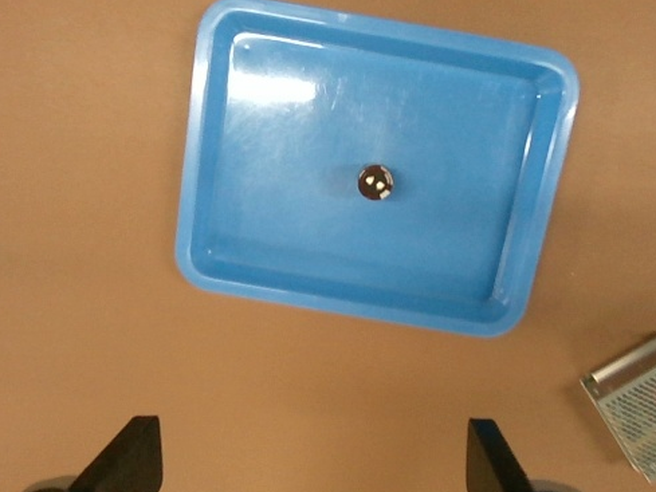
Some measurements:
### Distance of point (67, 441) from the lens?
57.0 centimetres

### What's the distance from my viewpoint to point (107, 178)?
50.8 centimetres

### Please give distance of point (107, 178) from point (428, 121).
31.1 centimetres

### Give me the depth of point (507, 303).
48.9 centimetres

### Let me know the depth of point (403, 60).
47.2 centimetres

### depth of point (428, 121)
48.1 centimetres

